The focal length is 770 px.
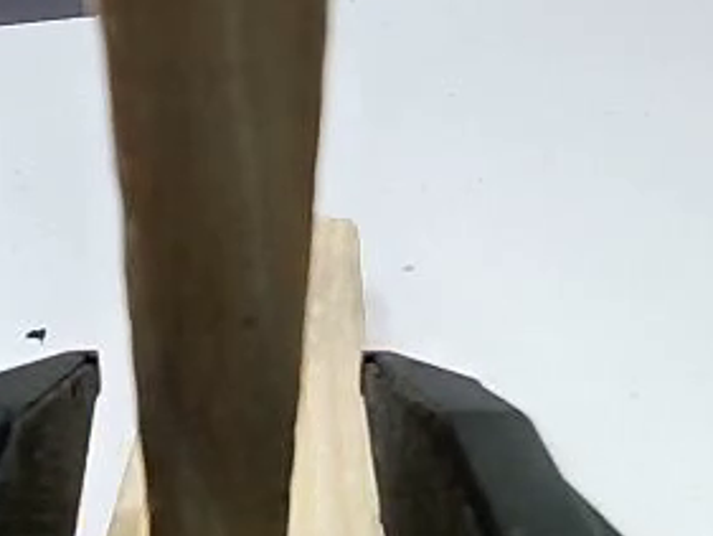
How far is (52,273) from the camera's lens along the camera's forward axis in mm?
219

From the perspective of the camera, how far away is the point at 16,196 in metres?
0.259

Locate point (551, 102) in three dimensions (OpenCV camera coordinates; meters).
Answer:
(0.077, -0.066, 0.336)

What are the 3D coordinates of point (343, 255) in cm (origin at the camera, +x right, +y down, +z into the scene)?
(-0.3, -0.3, 18.8)

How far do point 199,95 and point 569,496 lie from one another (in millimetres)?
45

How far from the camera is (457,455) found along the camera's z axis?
0.230 feet

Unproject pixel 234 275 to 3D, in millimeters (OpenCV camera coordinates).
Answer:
(-9, 1, 57)

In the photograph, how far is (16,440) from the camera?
0.068 metres

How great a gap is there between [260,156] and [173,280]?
11 millimetres

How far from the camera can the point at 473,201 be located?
26.2 centimetres

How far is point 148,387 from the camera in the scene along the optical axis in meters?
0.061

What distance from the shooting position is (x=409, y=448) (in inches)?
3.18

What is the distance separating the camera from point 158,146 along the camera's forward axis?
0.169 ft

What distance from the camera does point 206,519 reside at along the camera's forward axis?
0.216 feet

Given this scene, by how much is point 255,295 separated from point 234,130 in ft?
0.042
